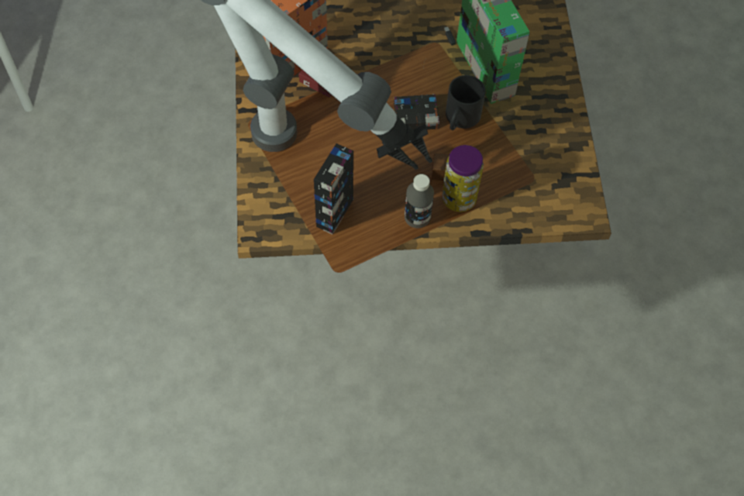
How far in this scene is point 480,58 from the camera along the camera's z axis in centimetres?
232.5

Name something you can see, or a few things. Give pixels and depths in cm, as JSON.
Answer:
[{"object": "bottle", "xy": [418, 202], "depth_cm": 211.8}, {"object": "mug", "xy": [465, 101], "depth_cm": 235.2}]

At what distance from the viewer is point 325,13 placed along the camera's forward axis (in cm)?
229.7

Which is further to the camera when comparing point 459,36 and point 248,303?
point 248,303

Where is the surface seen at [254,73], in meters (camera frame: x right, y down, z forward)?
(-0.227, -0.338, 2.089)

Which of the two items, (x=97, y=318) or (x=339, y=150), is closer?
(x=339, y=150)

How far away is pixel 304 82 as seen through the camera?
2.363 m

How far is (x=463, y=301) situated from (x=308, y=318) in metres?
0.441

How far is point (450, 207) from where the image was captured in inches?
87.15

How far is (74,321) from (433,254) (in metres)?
1.030

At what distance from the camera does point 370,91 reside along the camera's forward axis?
6.442 ft

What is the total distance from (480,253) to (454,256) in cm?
7.5

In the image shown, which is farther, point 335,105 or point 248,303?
point 248,303

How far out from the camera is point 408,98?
232.3 cm

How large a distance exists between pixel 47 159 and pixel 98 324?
0.584 m

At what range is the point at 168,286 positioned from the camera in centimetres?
306.0

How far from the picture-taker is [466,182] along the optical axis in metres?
2.117

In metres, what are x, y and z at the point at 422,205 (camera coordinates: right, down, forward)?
(0.100, -0.083, 2.126)
